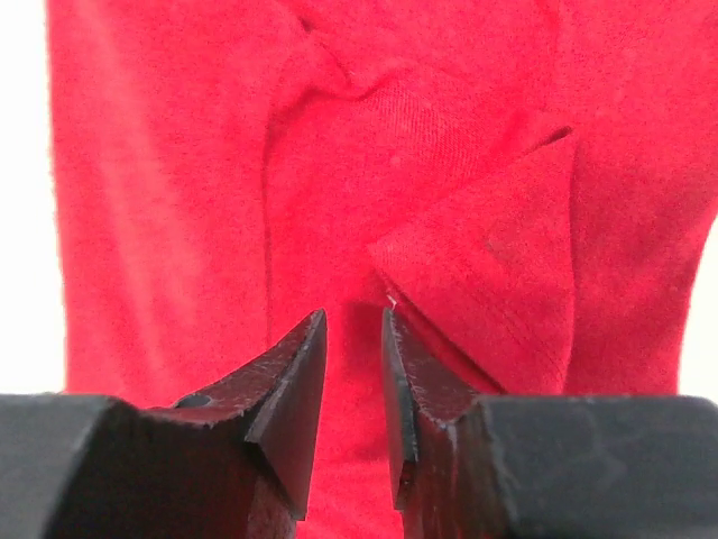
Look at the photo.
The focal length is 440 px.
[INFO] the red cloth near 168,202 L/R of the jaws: Left
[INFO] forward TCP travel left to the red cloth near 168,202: 3.4 cm
